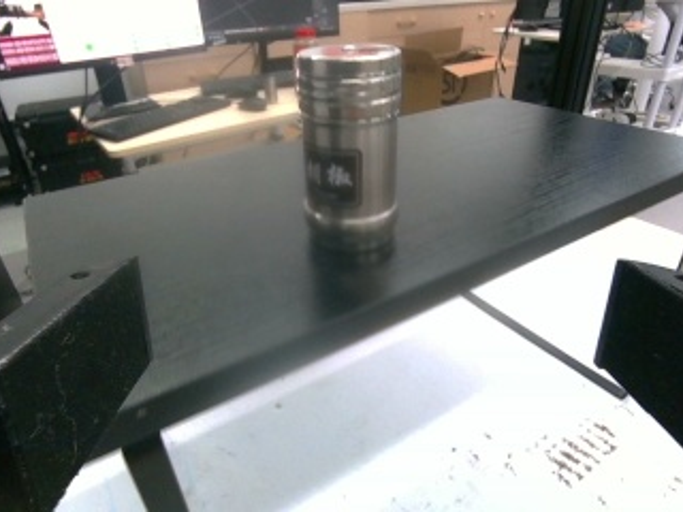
object length the steel canister: 0.08m
the steel canister width estimate: 0.04m
